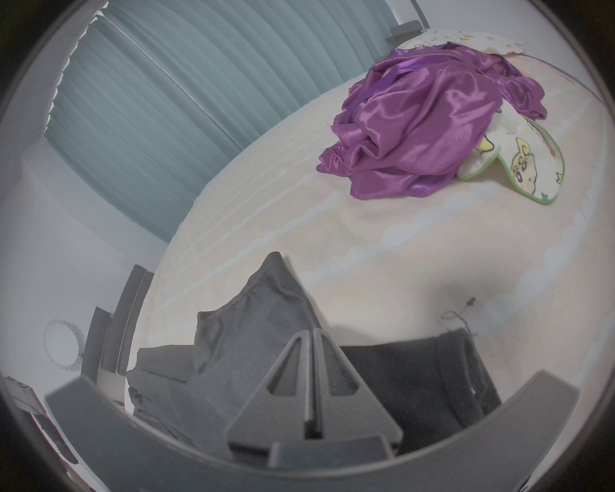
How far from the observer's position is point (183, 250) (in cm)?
45.3

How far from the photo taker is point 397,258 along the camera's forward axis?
0.341 feet

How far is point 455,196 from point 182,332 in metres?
0.369

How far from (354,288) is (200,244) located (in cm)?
37.5

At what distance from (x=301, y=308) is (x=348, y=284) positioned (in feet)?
0.122

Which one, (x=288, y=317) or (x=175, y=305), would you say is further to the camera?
(x=175, y=305)

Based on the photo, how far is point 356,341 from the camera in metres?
0.090

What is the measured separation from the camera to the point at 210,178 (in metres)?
1.405

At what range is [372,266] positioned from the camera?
0.365 ft

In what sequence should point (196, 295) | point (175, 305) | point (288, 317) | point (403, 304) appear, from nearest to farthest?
point (403, 304) → point (288, 317) → point (196, 295) → point (175, 305)

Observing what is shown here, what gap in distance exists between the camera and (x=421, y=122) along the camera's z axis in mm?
89

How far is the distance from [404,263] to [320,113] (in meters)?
0.564

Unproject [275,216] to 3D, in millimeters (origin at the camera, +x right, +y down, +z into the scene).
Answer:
(-42, -39, 217)

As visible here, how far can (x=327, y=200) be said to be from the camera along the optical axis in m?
0.176

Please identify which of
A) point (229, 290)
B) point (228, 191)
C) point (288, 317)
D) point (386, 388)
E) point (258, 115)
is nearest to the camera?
point (386, 388)

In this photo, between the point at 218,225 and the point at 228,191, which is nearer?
the point at 218,225

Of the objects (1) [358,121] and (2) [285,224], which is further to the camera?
(2) [285,224]

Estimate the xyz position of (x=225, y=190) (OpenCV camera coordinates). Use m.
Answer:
(-0.287, -0.194, 0.527)

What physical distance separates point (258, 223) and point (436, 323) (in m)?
0.228

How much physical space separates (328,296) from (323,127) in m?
0.382

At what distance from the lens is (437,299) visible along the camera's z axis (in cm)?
7.7

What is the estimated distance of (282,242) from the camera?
178mm

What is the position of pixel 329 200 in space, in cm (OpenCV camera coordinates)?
(2.3, -5.0, 17.5)
